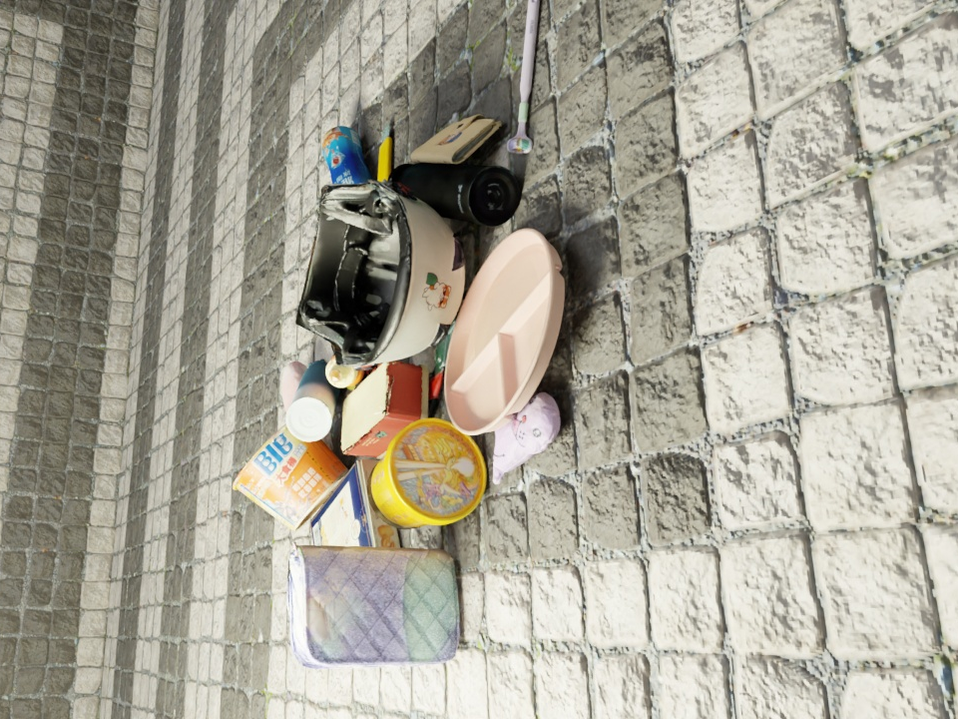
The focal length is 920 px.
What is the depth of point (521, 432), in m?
0.925
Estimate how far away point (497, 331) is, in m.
0.969
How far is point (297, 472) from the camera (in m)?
1.291
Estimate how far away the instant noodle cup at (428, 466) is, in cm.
106.0
